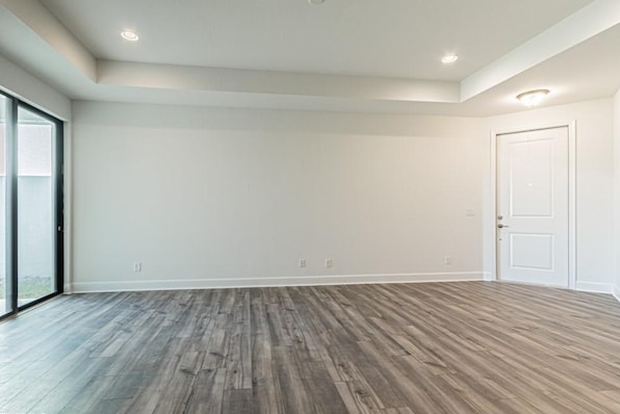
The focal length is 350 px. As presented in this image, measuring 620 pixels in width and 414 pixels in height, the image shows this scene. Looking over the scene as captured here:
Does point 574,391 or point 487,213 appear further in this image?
point 487,213

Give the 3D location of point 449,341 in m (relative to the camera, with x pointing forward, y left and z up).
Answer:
(3.03, -1.22, -1.17)

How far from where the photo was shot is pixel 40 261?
171 inches

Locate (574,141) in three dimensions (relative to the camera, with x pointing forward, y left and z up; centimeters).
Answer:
(498, -377, 93)

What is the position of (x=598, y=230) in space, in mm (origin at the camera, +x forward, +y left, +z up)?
(4808, -3971, -322)

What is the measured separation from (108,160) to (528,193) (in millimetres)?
6258

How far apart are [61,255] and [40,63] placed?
8.26ft

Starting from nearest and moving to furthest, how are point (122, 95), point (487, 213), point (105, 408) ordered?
point (105, 408) → point (122, 95) → point (487, 213)

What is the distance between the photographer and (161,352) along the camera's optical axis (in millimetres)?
2796

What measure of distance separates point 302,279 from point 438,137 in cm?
317

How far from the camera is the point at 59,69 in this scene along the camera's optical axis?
3.73 meters

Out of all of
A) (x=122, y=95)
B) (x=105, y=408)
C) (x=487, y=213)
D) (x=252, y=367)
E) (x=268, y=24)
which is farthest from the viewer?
(x=487, y=213)

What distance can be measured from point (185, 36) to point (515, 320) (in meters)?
4.52

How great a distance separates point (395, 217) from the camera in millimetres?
5598

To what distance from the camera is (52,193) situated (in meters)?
4.60

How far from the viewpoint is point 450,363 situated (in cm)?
259

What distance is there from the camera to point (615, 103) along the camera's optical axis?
4605 mm

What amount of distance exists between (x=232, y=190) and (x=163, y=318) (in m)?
2.15

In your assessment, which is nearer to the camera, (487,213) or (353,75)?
(353,75)

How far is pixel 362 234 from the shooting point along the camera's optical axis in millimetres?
5523

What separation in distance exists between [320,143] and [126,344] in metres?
3.73

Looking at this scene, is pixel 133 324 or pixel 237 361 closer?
pixel 237 361

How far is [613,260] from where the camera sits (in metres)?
4.72
